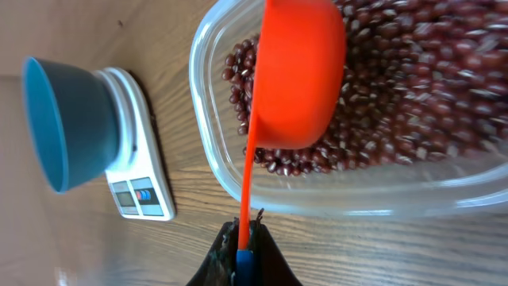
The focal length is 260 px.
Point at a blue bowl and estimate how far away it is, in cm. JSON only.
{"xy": [71, 114], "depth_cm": 26.5}
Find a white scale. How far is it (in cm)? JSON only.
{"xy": [135, 173], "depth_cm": 34.8}
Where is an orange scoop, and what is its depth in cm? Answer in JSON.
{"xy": [302, 40], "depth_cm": 9.5}
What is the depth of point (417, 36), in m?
0.111
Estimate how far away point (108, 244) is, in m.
0.536
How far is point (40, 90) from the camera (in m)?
0.349
